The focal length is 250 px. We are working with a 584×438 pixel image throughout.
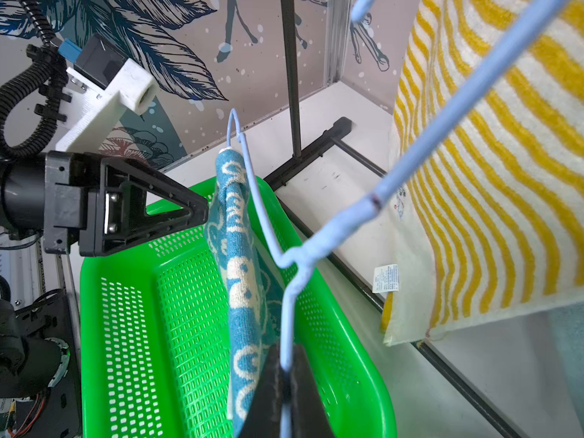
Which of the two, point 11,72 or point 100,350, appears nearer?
point 100,350

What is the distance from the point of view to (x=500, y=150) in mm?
156

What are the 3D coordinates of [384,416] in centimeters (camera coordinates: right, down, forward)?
(8.2, 16.3, 22.2)

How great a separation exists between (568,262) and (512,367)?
28.8cm

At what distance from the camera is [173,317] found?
0.364m

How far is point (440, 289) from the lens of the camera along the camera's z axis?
0.770 ft

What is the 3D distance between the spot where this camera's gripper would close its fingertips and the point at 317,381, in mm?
266

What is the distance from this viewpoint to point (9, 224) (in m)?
0.168

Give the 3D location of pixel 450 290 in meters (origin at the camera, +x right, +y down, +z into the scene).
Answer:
(0.134, 0.056, 0.211)

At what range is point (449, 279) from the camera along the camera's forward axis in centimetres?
22.4

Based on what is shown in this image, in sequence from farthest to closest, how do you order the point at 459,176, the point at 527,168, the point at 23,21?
the point at 23,21 → the point at 459,176 → the point at 527,168

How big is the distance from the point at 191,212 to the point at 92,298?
0.662 feet

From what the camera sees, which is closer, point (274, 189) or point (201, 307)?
point (201, 307)

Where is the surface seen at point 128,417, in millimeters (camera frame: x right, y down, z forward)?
(-173, 194, 255)

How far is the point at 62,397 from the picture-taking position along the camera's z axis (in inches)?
12.46

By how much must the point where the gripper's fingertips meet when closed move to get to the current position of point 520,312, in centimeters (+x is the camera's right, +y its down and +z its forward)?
(12.7, -0.2, 4.3)

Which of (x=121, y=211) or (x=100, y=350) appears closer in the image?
(x=121, y=211)

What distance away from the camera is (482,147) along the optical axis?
16.9cm

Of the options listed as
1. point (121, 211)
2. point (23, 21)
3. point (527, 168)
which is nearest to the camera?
point (527, 168)

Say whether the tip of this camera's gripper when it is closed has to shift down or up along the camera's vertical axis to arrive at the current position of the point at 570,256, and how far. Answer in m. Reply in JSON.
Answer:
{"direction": "up", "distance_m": 0.033}

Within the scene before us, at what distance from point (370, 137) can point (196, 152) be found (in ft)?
1.392

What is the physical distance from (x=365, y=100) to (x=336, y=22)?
0.190 meters

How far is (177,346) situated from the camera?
34.2 centimetres

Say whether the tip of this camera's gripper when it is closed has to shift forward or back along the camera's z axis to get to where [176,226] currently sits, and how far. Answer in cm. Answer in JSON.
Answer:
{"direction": "forward", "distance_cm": 10.6}

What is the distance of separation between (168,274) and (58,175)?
27.3cm

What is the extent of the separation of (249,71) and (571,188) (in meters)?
0.595

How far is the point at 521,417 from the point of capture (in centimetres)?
29.3
